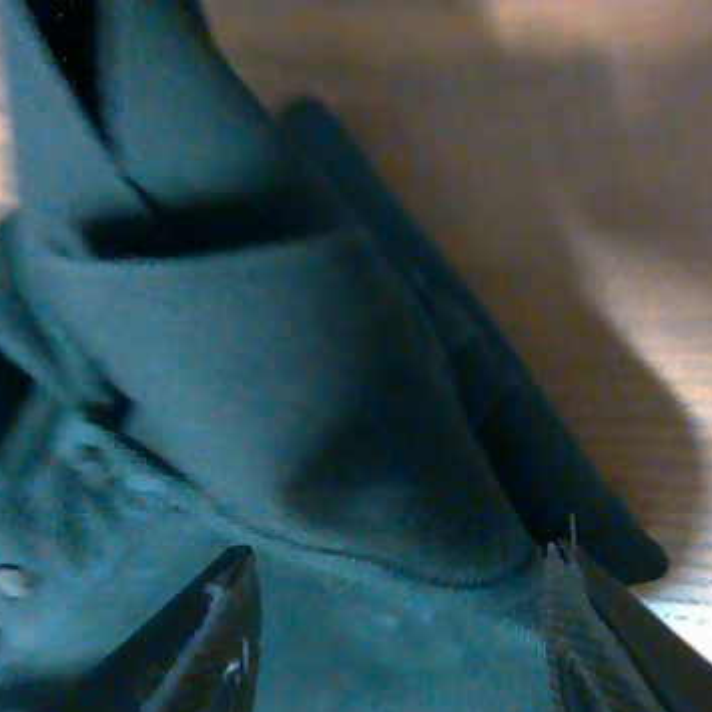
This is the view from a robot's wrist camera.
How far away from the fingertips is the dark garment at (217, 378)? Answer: 52 millimeters
